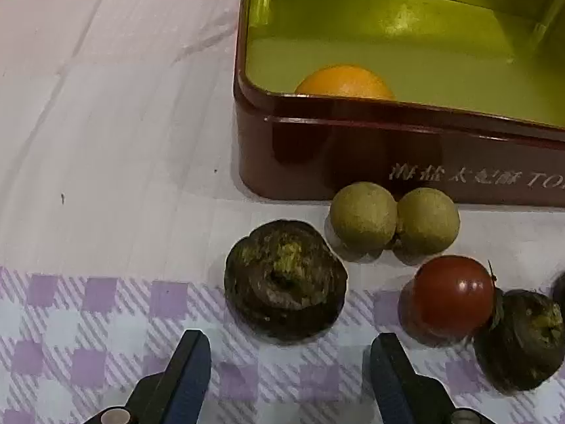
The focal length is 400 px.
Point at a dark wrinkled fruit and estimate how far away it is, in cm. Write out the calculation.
Pixel: (284, 278)
Endpoints: (249, 234), (320, 331)
Size in pixels = √((320 - 249)² + (331 - 234)²) = 120 px
True size ≈ 3.7 cm
Depth = focal length × true size / size in pixels = 400 × 3.7 / 120 = 12.3 cm
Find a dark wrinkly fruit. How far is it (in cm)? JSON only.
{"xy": [521, 349], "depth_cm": 11.2}
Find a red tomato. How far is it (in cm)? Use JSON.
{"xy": [451, 287], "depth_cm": 11.7}
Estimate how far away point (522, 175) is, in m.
0.137
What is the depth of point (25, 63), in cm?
18.8
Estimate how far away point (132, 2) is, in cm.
21.6
